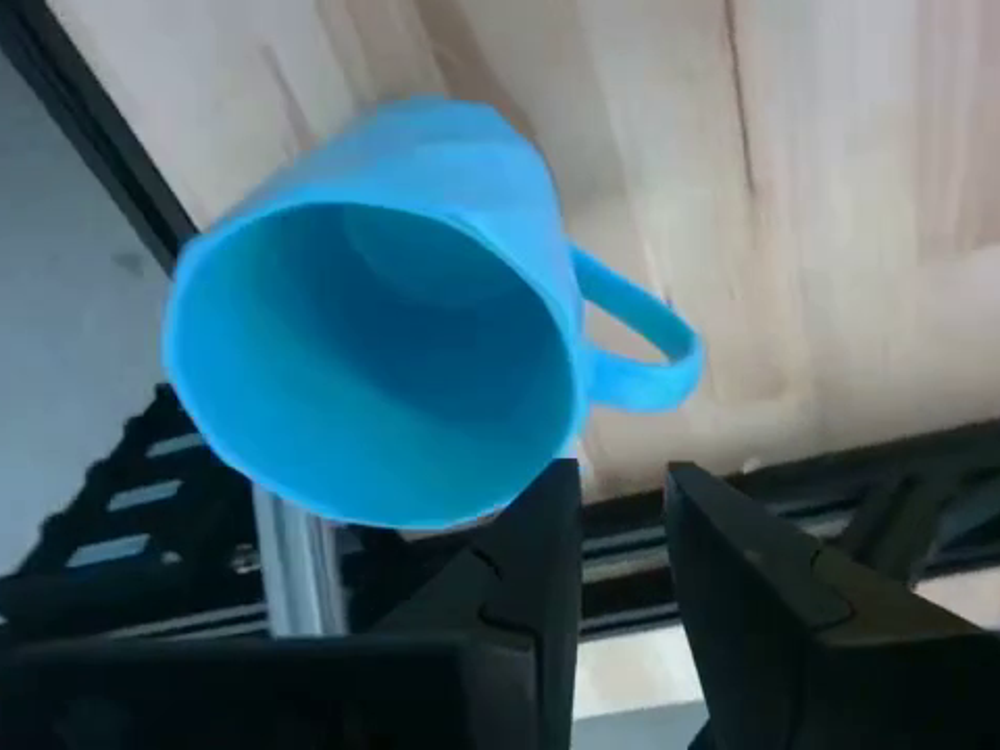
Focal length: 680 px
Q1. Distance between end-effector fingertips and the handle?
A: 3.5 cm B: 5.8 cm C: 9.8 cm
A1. B

